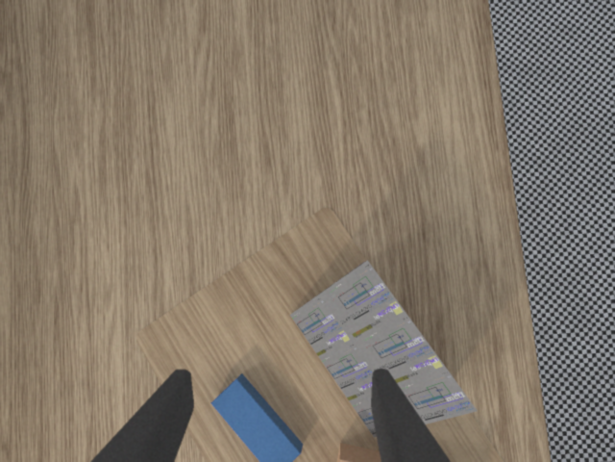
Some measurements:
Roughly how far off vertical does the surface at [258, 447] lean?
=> about 90°
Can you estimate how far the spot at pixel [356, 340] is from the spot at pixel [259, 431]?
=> about 13.5 cm
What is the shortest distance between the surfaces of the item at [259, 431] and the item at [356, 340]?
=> about 6.4 cm
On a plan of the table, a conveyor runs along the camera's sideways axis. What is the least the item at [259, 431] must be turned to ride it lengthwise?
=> about 47°
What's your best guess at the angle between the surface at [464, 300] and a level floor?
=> about 0°
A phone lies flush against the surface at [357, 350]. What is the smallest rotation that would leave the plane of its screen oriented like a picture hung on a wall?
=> about 48°
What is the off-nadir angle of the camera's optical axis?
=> about 7°
